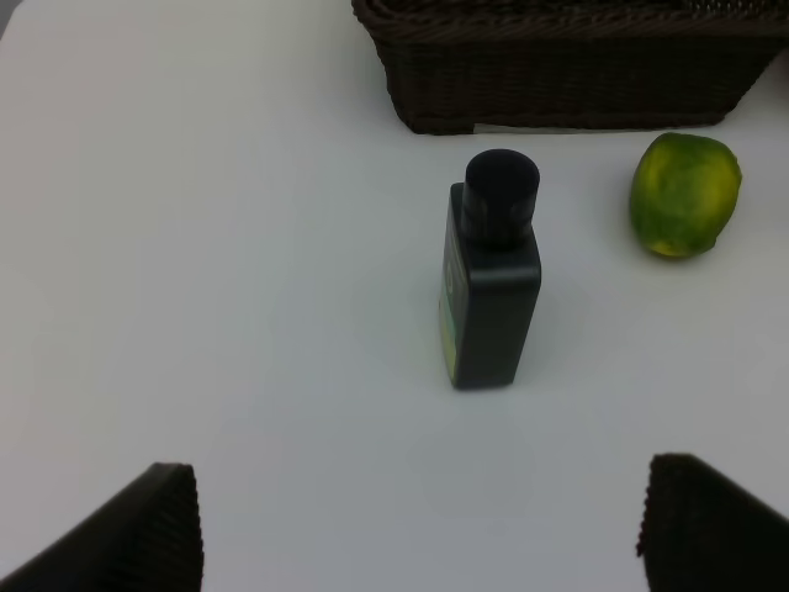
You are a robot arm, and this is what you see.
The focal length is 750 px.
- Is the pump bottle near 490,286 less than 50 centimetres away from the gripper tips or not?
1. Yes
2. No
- 1
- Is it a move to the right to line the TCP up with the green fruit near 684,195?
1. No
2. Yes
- 2
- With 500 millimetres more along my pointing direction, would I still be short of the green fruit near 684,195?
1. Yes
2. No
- 2
